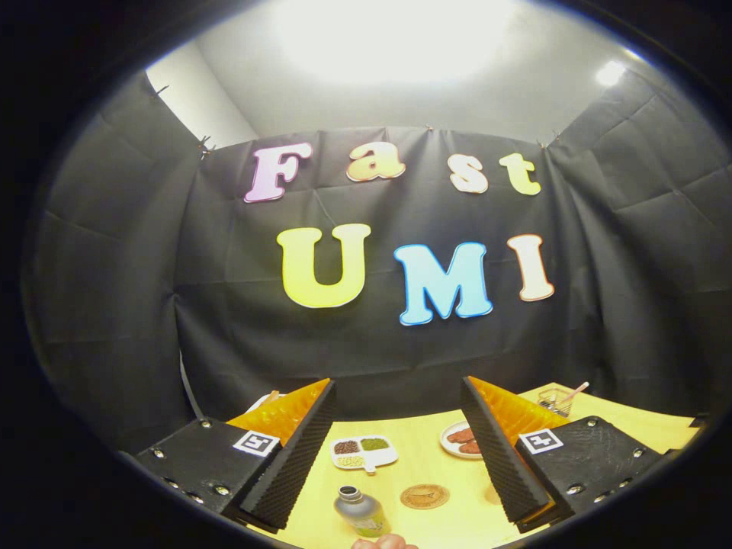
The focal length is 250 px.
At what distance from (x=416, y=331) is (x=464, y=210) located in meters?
0.533

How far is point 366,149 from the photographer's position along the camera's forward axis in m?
0.917

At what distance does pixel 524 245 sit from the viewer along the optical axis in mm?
830

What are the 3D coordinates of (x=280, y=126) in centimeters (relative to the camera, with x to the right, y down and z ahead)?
(-60.7, -111.8, 132.0)

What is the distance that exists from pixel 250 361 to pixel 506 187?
49.72 inches

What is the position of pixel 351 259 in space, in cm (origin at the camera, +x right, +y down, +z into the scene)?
(-4.7, -5.5, 81.1)

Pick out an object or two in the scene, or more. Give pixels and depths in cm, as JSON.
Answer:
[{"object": "yellow counter", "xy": [431, 464], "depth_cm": 36.5}]

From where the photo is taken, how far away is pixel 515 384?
0.721 m

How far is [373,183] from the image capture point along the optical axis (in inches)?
34.41

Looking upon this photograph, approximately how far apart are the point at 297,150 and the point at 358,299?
2.525ft

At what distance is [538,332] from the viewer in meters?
0.761

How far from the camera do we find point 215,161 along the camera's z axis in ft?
3.026

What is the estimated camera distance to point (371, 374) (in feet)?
2.425

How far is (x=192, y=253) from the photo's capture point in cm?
82.2

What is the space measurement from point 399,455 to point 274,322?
0.586m

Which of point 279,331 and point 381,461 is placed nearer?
point 381,461

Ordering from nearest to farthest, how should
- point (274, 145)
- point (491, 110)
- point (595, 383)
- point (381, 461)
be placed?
point (381, 461) < point (595, 383) < point (274, 145) < point (491, 110)

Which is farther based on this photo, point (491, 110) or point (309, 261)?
point (491, 110)
